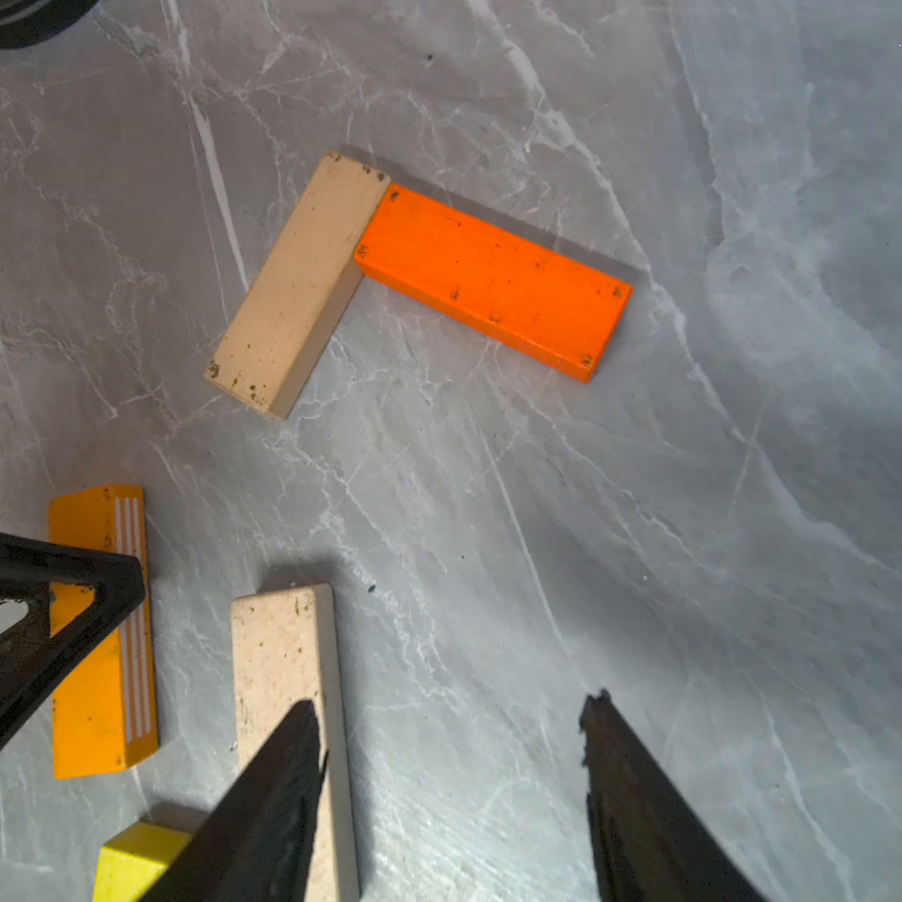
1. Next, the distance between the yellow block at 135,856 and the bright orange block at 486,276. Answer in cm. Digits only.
20.0
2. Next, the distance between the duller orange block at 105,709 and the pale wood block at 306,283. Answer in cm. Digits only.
14.6
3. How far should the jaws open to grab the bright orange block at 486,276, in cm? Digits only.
3.1
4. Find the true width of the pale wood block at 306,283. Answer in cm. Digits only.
3.2
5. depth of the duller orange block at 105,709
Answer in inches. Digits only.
6.5
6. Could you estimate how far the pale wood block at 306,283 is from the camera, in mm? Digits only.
174
